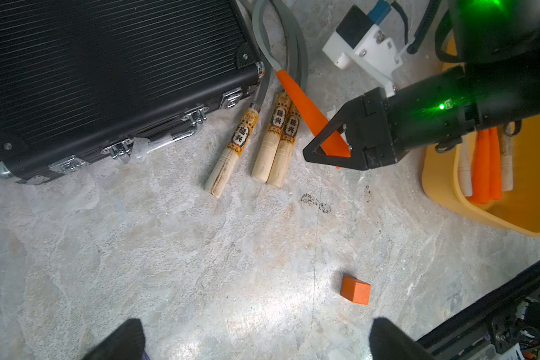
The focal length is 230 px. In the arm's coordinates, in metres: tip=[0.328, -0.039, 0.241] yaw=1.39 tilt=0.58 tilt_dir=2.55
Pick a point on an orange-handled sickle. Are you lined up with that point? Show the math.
Orange-handled sickle: pixel (302, 98)
Spot straight below the gripper: (213, 244)
Gap right in the picture ≈ 0.105 m
Gap up in the picture ≈ 0.176 m
Picture right, in the arm's axes = (cos(yaw), sin(yaw)) = (cos(1.39), sin(1.39)) = (0.180, 0.984)
Picture up, in the arm's axes = (-sin(yaw), cos(yaw)) = (-0.984, 0.180)
Move = gap right × picture right + gap up × picture up = 0.105 × (0.180, 0.984) + 0.176 × (-0.984, 0.180) = (-0.154, 0.135) m
Target = tip + move = (0.328, -0.039) + (-0.154, 0.135) = (0.174, 0.096) m
Length of the move = √((-0.154)² + 0.135²) = 0.205 m
Lined up (within 0.02 m)? 0.205 ≥ 0.02, so no
